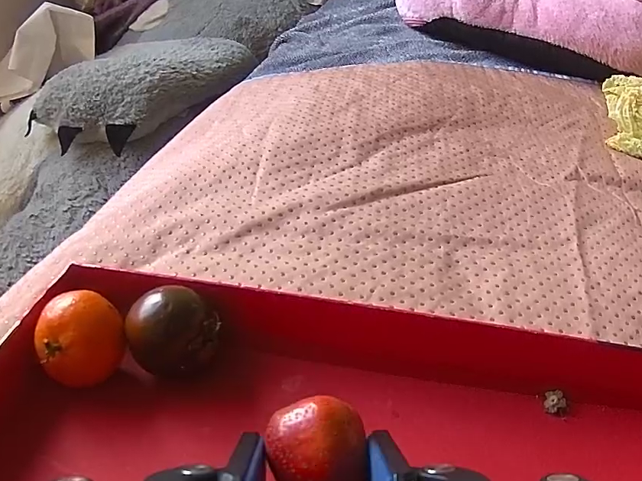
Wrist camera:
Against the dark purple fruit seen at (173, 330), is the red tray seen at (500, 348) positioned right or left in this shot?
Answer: right
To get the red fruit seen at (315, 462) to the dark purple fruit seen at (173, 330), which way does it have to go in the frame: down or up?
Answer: up
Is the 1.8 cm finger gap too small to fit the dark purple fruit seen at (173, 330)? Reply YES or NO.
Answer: YES
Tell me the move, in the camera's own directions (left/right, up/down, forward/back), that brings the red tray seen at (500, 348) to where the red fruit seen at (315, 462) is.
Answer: 7.5 cm to the left; 2.1 cm down; 8.6 cm back
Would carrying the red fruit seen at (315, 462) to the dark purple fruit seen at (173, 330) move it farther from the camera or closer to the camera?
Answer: farther
